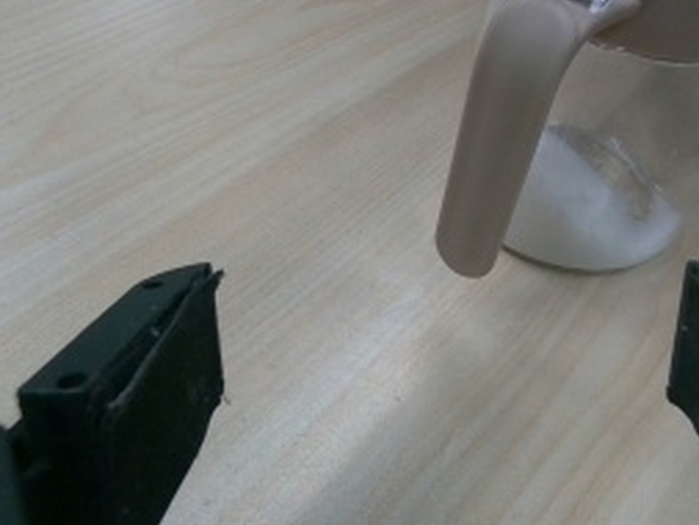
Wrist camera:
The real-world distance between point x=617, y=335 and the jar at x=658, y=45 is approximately 0.08 meters.
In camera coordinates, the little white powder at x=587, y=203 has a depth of 0.17 meters.
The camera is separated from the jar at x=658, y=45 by 0.12 meters.
